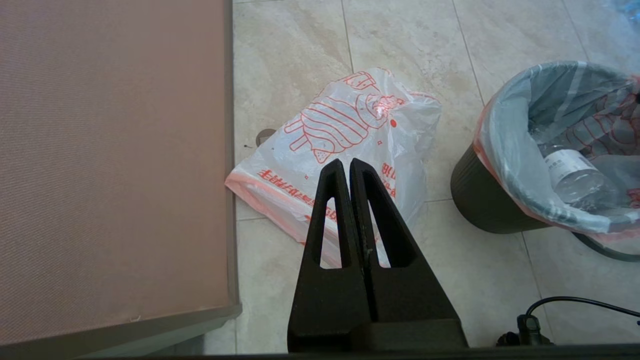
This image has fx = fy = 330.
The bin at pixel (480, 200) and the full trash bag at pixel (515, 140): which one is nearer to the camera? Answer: The full trash bag is nearer.
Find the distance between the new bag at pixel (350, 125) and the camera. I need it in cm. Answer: That's 67.7cm.
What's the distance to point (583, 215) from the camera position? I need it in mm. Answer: It's roughly 429mm from the lens.
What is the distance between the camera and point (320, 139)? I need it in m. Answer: Looks like 0.683m.
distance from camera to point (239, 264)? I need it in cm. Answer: That's 70.3cm.
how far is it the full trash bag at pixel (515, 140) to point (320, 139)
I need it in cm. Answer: Best guess: 35.3cm.
